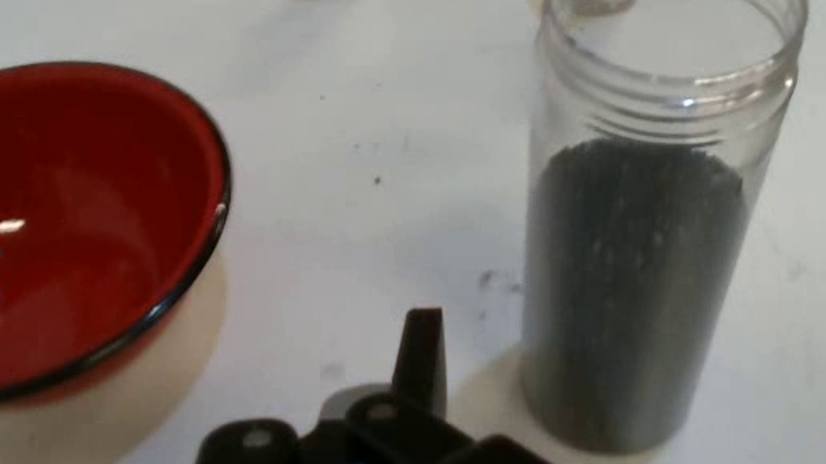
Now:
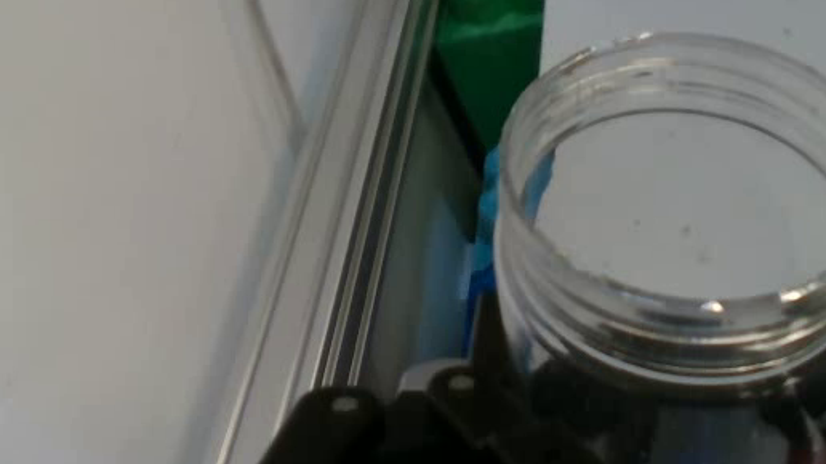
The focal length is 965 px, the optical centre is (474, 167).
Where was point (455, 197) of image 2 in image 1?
out of view
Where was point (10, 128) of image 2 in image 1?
out of view
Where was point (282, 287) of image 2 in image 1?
out of view
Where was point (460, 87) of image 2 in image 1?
out of view
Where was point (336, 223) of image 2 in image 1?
out of view
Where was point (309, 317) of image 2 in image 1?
out of view
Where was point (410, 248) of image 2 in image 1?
out of view
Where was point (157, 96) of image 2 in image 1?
out of view
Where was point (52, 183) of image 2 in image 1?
out of view
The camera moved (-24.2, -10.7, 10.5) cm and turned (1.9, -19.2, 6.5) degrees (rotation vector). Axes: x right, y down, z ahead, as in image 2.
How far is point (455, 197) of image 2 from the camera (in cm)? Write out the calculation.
Same point in image 1: out of view, so can't triangulate
Depth by eye ≈ 112.3 cm
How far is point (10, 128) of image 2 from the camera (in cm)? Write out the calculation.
Same point in image 1: out of view, so can't triangulate
Depth by eye ≈ 48.6 cm
